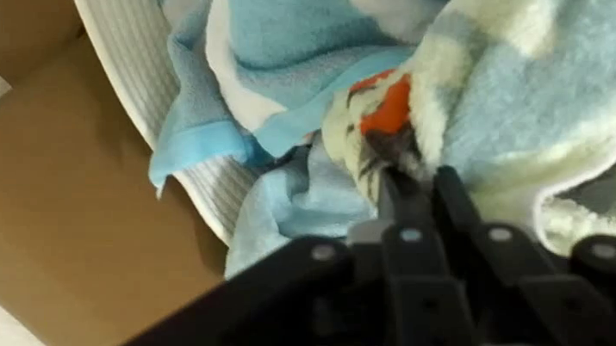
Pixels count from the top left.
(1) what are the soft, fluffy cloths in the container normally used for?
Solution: drying or wiping things
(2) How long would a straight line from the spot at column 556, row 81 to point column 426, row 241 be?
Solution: 5.9 centimeters
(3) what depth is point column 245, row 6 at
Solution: 34.9 centimeters
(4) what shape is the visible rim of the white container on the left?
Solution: it's a smooth, gently curved edge.
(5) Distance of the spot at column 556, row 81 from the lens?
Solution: 15.5 centimeters
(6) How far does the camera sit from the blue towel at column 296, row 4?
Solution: 33.6 centimeters
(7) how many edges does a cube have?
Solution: twelve
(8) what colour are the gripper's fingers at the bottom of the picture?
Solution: black
